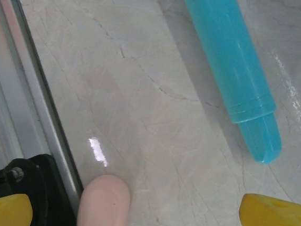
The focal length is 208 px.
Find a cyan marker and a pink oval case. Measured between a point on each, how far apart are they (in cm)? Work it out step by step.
Cyan marker: pixel (234, 68), depth ≈ 14.9 cm
Pink oval case: pixel (104, 212), depth ≈ 16.5 cm
Difference across the image ≈ 14.7 cm
Depth difference = 16.5 − 14.9 = 1.6 cm
Distance = √(difference across the image² + depth difference²) = √(14.7² + 1.6²) = 14.8 cm
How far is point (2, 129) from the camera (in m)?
0.206
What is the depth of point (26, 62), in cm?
20.4
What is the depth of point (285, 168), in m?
0.168
